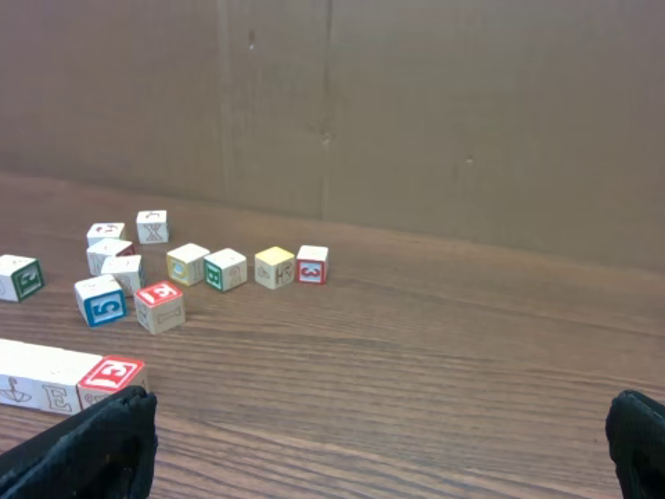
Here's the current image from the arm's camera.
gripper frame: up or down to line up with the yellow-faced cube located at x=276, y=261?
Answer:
down
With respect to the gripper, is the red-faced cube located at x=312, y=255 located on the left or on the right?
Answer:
left
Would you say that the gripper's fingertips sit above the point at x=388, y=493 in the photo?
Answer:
Yes
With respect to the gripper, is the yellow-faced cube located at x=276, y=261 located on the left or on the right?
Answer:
left
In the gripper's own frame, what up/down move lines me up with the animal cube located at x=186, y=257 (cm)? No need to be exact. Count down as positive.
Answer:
12
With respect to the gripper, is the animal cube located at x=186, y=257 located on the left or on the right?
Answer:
left
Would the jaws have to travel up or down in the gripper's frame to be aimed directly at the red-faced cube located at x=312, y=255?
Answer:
down
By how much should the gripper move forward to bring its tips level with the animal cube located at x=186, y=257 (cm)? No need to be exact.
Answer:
33
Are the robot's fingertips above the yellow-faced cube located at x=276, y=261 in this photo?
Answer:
No
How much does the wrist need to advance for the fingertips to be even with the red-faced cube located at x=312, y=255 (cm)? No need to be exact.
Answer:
36
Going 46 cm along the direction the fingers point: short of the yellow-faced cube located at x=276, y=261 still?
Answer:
No
